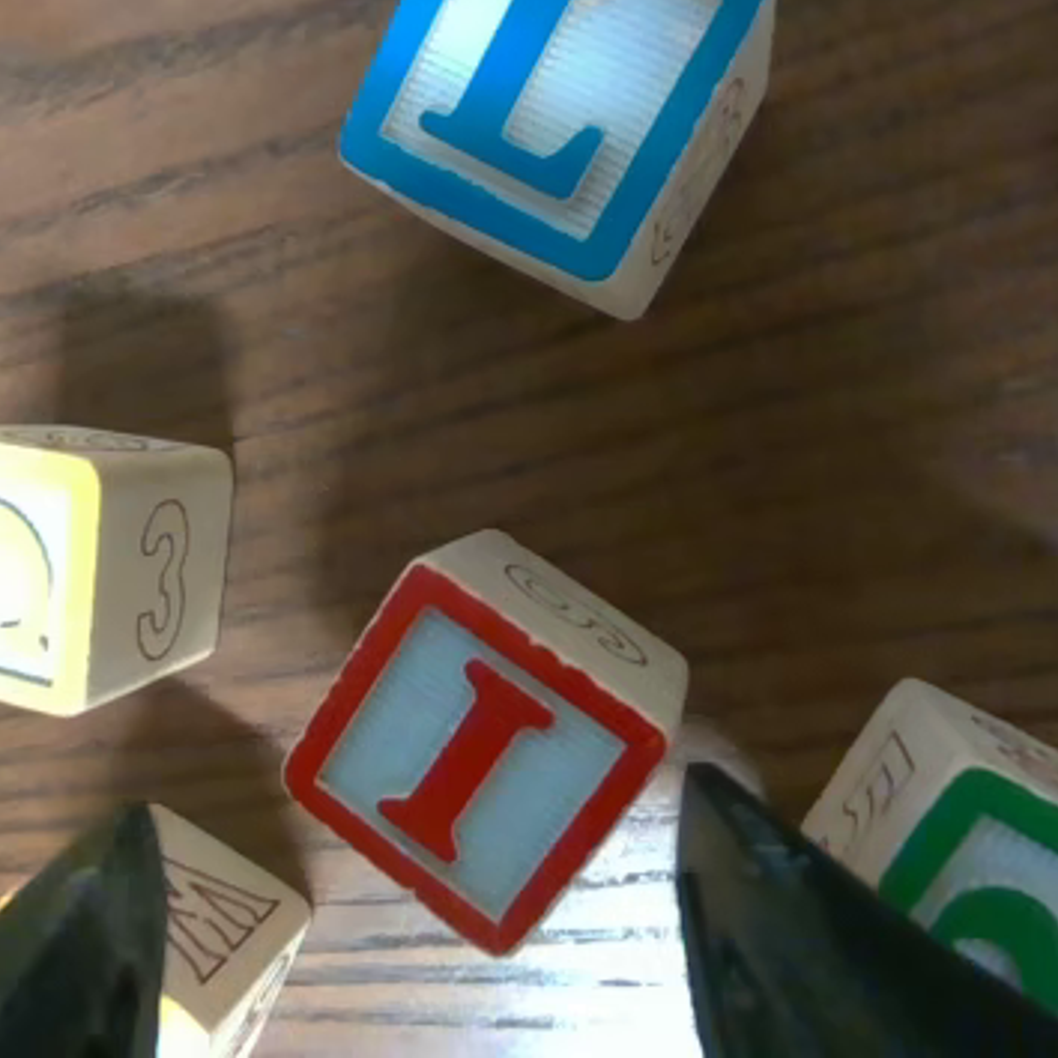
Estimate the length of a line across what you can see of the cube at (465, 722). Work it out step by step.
Actual span ≈ 2.9 cm
Edge pixels: (356, 647), (612, 823)
Span in the image = √((612 − 356)² + (823 − 647)²) = 311 px
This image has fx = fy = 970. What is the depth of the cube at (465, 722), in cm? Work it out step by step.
Depth = focal length × actual span / span in the image = 970 × 2.9 / 311 = 9.0 cm
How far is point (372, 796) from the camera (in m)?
0.10
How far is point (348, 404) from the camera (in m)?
0.13
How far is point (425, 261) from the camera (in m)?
0.12
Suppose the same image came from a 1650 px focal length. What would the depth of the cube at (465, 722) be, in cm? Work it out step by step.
Depth = focal length × actual span / span in the image = 1650 × 2.9 / 311 = 15.4 cm
